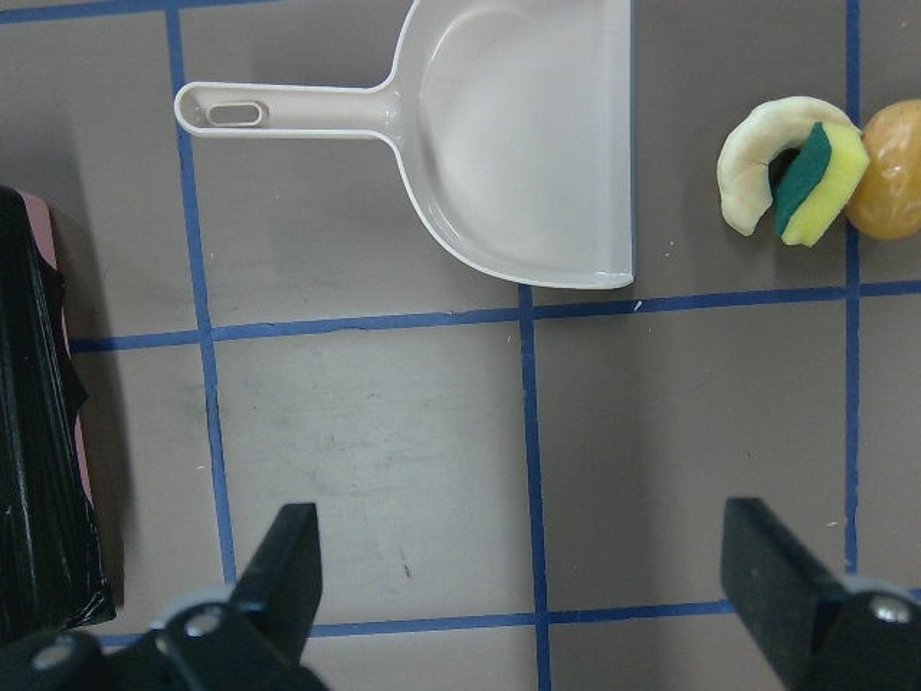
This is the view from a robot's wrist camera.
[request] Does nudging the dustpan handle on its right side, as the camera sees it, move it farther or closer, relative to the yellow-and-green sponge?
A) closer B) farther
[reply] B
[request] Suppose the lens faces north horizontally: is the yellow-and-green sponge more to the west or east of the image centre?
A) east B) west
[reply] A
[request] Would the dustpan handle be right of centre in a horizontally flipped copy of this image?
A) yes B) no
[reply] A
